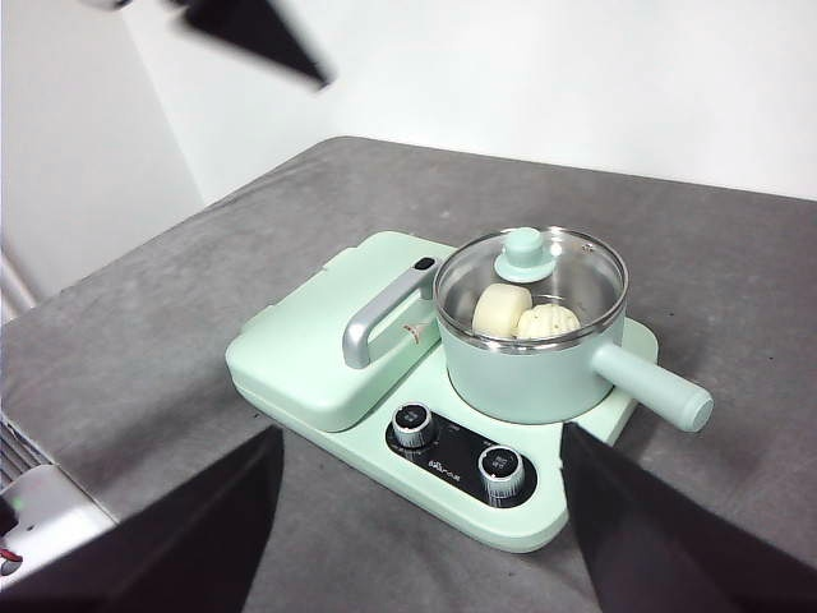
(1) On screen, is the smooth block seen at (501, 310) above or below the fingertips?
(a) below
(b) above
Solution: b
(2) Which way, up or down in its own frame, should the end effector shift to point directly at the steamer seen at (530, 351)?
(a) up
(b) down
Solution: b
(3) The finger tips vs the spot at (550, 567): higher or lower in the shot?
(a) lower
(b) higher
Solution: b
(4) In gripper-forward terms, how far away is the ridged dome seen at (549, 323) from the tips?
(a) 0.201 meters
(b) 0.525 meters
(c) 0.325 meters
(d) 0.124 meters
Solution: c
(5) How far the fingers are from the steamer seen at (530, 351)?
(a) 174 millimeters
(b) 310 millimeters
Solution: b
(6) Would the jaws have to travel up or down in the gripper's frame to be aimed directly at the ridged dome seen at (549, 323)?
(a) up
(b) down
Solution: b
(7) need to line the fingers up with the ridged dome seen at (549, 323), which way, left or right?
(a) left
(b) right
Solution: b
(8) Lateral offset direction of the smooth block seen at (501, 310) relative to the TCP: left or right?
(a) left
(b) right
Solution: b
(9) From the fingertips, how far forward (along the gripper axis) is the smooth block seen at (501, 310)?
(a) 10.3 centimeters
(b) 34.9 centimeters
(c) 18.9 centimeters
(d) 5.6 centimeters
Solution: b
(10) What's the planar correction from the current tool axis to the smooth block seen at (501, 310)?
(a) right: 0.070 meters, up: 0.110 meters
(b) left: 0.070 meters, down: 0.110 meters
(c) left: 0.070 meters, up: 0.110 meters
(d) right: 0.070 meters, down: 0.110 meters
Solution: d
